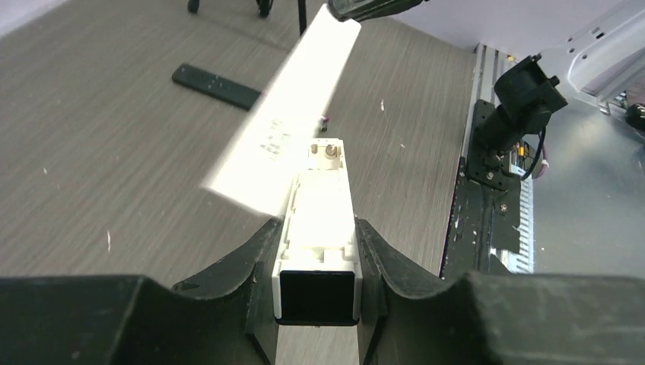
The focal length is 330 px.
distance from camera to pixel [373, 211]? Answer in a sentence.
In camera coordinates, pixel [373, 211] has a depth of 45.4 cm.
distance from camera to pixel [46, 242]? Answer in a sentence.
In camera coordinates, pixel [46, 242] has a depth of 34.7 cm.
distance from camera to pixel [308, 188]? Answer in a sentence.
In camera coordinates, pixel [308, 188] has a depth of 15.5 cm.
distance from camera to pixel [314, 74]? Answer in a sentence.
In camera coordinates, pixel [314, 74] has a depth of 19.4 cm.
